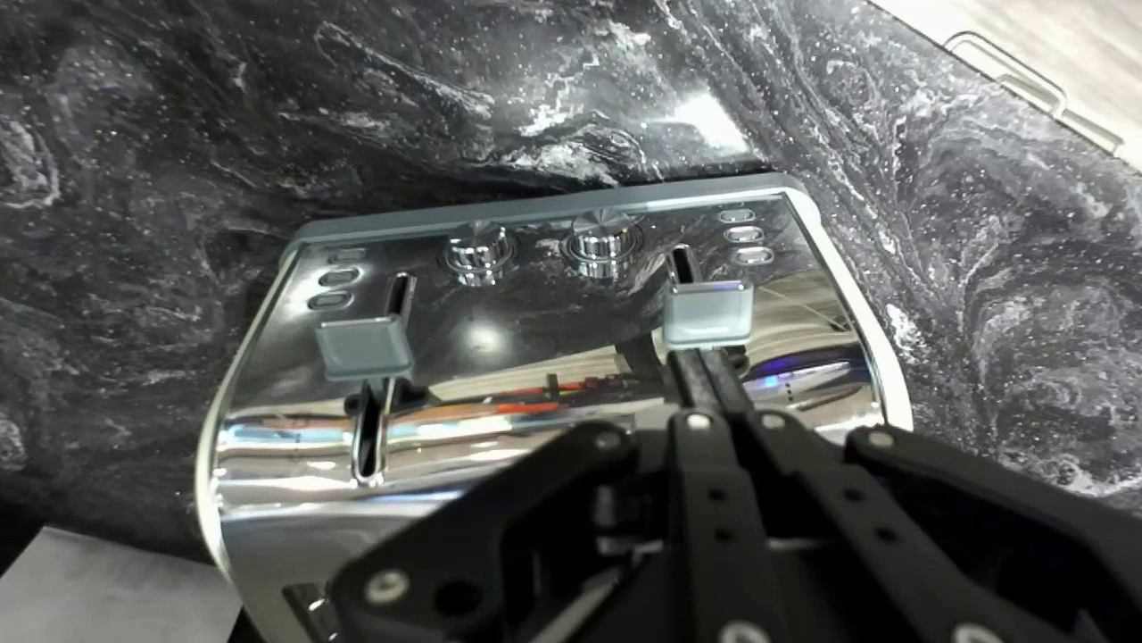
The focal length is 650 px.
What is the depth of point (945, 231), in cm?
36.9
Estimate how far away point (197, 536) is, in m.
0.496
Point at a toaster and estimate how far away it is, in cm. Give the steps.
Position in the image: (466, 327)
Edges: (195, 478), (833, 244)
Apparent size = sqrt((833 - 195)**2 + (478 - 244)**2) = 680 px
Real size ~ 27.4 cm
Distance from the camera = focal length * real size / apparent size = 650 * 27.4 / 680 = 26.2 cm
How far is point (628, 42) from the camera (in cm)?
29.8
